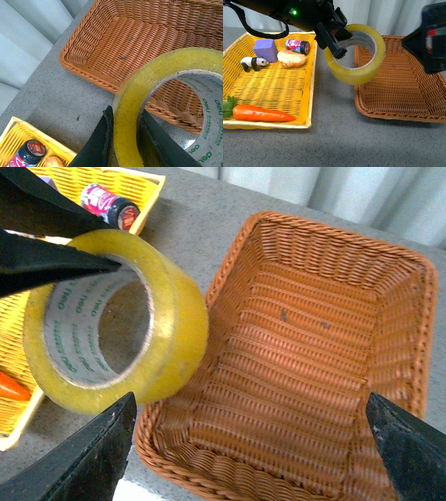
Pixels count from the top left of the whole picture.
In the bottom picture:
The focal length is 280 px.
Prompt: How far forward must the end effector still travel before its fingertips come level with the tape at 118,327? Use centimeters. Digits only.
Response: 25.2

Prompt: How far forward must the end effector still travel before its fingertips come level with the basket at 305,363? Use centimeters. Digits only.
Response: 20.0

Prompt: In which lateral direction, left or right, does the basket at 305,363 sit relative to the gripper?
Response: right

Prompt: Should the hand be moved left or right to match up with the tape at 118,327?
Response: left

